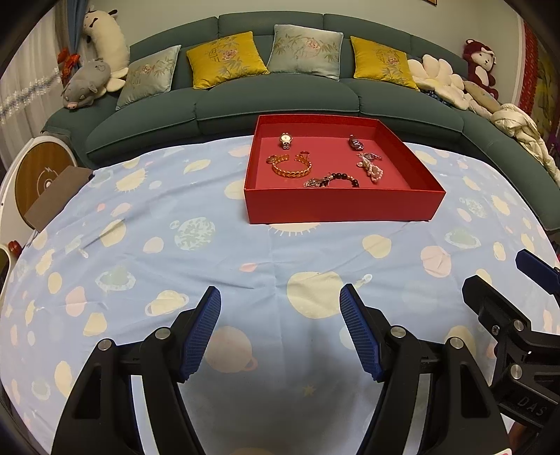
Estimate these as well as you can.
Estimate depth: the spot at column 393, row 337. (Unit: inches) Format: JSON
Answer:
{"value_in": 2.7}
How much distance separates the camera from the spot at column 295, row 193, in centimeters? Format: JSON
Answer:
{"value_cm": 20.9}
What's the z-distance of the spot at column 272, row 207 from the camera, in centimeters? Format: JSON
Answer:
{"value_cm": 22.2}
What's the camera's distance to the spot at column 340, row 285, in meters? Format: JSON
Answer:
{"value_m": 0.192}
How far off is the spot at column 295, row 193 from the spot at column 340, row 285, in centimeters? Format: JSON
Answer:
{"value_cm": 9.7}
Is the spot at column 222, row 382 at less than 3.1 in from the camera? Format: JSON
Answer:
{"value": false}
